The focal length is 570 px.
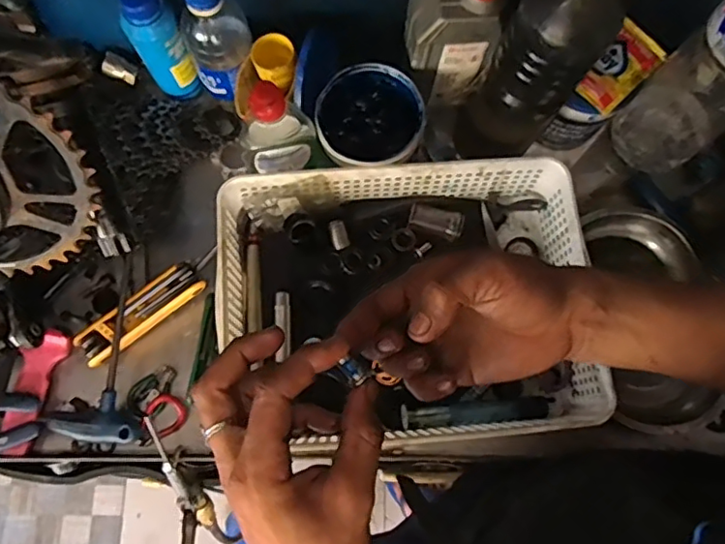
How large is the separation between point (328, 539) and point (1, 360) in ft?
1.276

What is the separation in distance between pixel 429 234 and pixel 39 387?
408 mm

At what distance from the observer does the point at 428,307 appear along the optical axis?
31.9cm

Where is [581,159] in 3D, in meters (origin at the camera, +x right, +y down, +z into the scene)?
(0.243, -0.125, 0.642)

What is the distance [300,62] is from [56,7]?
0.829 feet

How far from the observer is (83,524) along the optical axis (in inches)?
50.38

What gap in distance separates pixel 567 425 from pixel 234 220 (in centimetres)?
35.4

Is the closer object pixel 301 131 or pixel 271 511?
pixel 271 511

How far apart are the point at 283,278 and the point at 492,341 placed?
26.2 centimetres

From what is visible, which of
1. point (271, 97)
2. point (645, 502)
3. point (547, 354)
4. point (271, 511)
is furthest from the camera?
point (271, 97)

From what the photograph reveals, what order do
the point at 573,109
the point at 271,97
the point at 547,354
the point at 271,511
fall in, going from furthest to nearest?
the point at 573,109
the point at 271,97
the point at 547,354
the point at 271,511

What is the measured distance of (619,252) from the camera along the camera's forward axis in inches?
24.30

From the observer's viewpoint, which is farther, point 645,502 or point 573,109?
point 573,109

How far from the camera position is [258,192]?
0.546m

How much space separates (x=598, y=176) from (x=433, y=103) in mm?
201

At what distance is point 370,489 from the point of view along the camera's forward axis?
0.295 metres

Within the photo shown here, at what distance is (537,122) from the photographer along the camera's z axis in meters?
0.532

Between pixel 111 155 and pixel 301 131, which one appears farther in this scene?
pixel 111 155

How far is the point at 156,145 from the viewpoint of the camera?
0.593m

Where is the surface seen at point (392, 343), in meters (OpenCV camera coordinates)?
(0.018, 0.043, 0.350)

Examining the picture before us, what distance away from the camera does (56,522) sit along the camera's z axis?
1279 millimetres

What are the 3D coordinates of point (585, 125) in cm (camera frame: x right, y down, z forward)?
(22.2, -14.6, 57.6)

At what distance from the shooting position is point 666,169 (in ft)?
2.003
